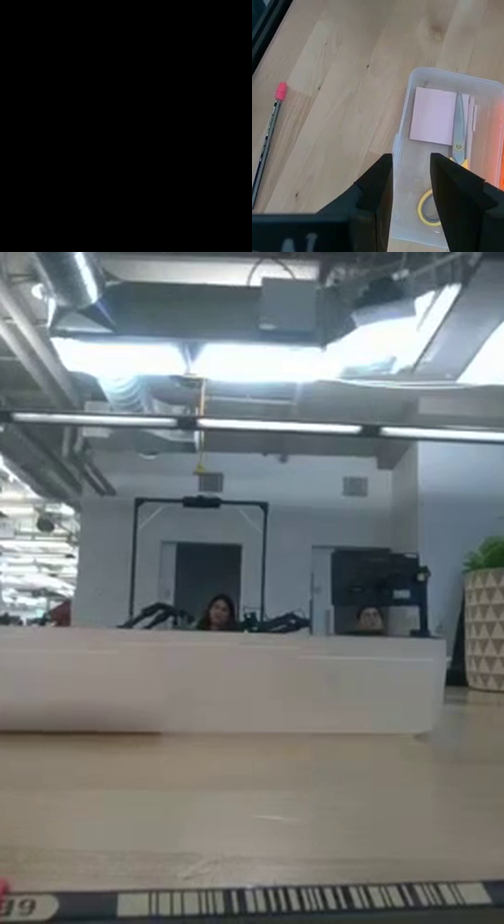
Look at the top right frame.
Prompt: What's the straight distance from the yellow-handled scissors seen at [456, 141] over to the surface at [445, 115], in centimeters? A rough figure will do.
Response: 4

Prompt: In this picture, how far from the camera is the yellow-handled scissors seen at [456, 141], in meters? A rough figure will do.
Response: 0.31

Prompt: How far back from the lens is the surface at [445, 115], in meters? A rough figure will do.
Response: 0.32

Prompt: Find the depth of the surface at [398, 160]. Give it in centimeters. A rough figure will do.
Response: 31

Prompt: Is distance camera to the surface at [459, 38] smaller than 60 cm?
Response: yes

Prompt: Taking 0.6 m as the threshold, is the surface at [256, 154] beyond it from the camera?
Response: no

